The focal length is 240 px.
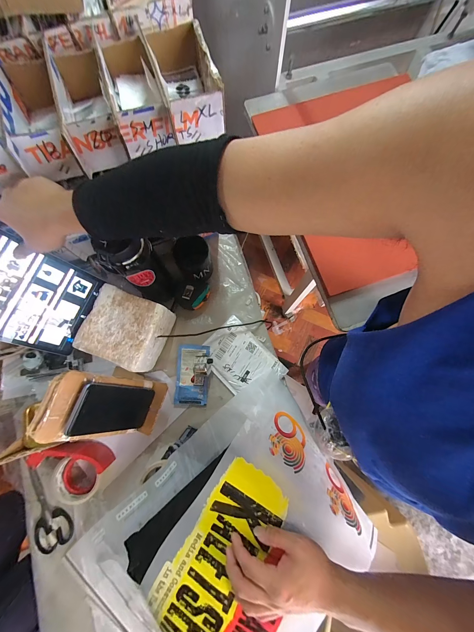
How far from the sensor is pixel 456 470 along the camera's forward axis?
23.0 centimetres

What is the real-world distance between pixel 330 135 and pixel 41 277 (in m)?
0.491

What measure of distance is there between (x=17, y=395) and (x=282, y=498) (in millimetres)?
609

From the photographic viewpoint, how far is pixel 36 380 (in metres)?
0.565

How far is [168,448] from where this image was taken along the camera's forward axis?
54.5 cm

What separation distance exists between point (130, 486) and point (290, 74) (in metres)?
1.218

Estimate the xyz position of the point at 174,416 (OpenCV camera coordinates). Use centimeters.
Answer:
(-14.4, 23.1, 55.8)

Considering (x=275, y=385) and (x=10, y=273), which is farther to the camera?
(x=275, y=385)

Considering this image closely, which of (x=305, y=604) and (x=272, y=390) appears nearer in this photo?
(x=305, y=604)

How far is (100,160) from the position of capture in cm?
38.7

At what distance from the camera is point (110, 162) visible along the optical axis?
0.394 metres

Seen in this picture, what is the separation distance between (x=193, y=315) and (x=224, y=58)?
888 millimetres

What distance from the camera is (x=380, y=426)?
0.319m

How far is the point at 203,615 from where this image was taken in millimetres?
359

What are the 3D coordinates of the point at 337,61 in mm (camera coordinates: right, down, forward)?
(318, -807, 772)

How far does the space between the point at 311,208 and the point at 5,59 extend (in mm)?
562

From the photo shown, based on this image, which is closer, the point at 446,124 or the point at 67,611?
the point at 446,124

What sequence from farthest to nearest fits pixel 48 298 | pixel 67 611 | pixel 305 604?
pixel 67 611
pixel 48 298
pixel 305 604

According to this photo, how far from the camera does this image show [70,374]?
359 mm

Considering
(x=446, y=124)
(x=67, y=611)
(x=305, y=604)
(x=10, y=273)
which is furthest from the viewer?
(x=67, y=611)

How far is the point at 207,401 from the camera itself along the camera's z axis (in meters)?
0.570

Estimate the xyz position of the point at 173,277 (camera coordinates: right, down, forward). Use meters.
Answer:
(-0.150, -0.091, 0.572)

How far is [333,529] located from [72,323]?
581 millimetres
